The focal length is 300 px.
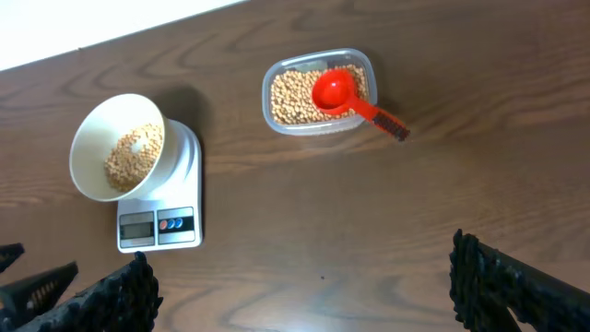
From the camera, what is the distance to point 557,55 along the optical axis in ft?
1.399

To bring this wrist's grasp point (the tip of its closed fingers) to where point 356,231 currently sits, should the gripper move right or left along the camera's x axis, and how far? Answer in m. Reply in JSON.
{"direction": "right", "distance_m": 0.091}

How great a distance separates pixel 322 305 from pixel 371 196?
16.6 centimetres

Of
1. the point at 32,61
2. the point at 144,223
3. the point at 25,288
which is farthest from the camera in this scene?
the point at 32,61

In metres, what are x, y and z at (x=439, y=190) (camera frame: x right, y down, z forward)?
(0.204, 0.036, 0.414)

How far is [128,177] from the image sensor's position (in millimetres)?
486

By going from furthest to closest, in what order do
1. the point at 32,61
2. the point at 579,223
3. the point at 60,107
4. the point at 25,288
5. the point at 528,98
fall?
1. the point at 32,61
2. the point at 60,107
3. the point at 528,98
4. the point at 579,223
5. the point at 25,288

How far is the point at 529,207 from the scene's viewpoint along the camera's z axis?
382 millimetres

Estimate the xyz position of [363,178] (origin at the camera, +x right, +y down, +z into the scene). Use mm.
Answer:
(106, 20, 444)

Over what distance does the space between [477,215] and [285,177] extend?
0.273 meters

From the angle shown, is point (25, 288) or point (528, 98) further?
point (528, 98)

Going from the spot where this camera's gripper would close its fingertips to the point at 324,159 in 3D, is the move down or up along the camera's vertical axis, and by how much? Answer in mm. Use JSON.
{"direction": "up", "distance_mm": 44}

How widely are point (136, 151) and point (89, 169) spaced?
2.84 inches

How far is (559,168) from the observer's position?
1.268 ft

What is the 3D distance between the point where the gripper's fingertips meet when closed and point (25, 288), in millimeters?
333

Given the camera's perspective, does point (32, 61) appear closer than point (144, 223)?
No

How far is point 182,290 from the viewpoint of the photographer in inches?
18.23

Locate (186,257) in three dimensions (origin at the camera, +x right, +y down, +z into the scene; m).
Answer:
(-0.168, 0.148, 0.475)

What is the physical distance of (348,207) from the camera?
0.437m

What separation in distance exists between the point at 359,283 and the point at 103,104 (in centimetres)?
47.0

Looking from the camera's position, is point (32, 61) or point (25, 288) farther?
point (32, 61)

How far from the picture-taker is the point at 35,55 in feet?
2.259

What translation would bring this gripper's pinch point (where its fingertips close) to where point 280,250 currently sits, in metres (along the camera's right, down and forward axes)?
(-0.017, 0.092, 0.349)

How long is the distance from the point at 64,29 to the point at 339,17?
0.569 metres

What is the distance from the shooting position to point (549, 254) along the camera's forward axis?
363mm

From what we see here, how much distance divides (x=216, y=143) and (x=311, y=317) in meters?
0.313

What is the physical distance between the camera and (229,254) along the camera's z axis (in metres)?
0.461
